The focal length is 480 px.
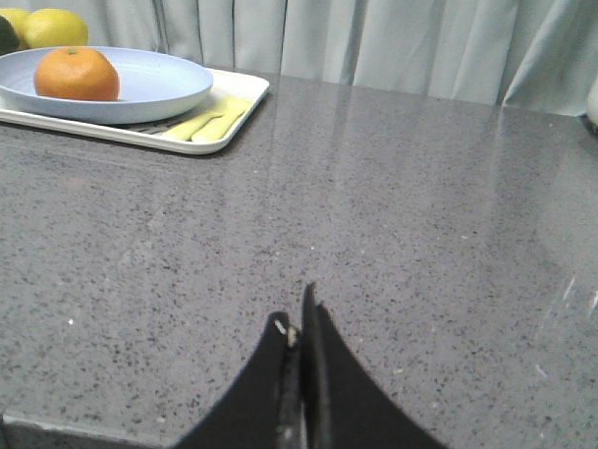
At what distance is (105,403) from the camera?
0.204 meters

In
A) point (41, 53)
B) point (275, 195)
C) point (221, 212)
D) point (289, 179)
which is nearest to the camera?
point (221, 212)

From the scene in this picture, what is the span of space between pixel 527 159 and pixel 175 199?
38.7cm

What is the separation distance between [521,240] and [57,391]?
0.324 meters

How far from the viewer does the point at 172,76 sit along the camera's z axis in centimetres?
59.1

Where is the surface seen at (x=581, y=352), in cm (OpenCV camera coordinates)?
(15.4, 7.0, 27.0)

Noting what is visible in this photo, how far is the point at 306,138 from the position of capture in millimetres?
511

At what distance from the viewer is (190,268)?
290mm

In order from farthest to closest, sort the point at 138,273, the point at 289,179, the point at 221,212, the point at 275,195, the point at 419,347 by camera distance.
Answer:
the point at 289,179 > the point at 275,195 > the point at 221,212 > the point at 138,273 > the point at 419,347

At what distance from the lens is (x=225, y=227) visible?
1.099 ft

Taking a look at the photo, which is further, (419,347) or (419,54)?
(419,54)

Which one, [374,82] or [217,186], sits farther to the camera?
[374,82]

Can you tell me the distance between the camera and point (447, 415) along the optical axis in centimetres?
22.1

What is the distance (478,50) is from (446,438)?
24.20 inches

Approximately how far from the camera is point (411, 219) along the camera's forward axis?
38.0 centimetres

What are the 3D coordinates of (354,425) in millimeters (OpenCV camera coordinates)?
(8, 28, 70)

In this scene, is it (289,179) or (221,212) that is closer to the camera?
(221,212)

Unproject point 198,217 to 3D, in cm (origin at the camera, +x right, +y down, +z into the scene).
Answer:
(-7.1, -0.5, 34.2)

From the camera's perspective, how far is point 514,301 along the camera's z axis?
0.996 feet

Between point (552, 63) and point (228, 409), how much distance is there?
0.770 metres

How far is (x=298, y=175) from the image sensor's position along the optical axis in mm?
427

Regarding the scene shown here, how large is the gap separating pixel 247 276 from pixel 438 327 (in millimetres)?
113

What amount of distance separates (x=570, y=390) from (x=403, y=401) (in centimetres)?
8.9
